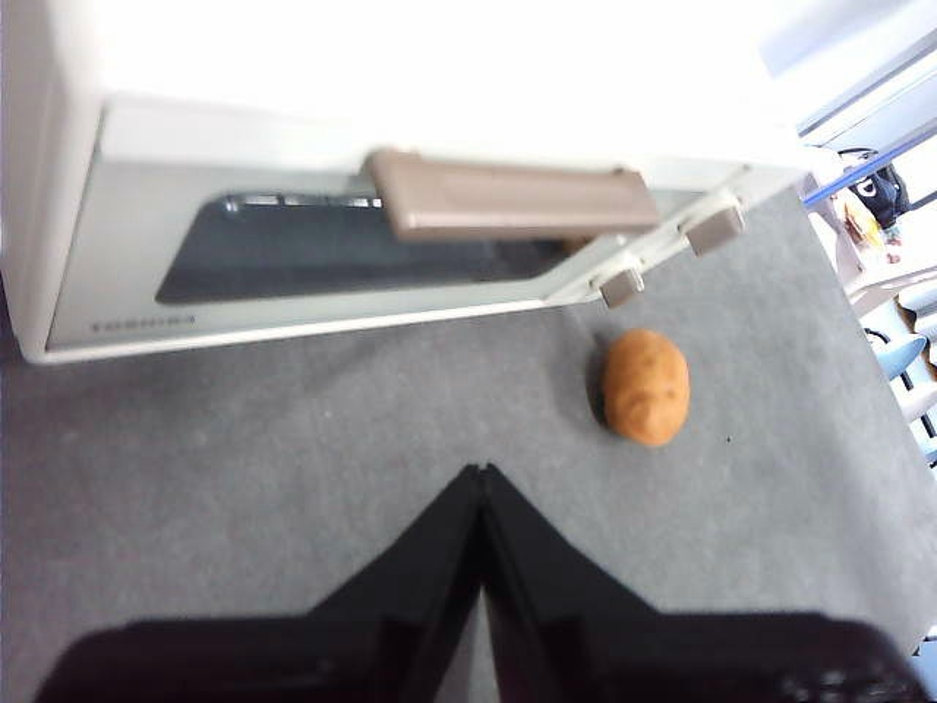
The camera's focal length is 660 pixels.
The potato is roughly 6.3 cm across.
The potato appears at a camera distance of 46.5 cm.
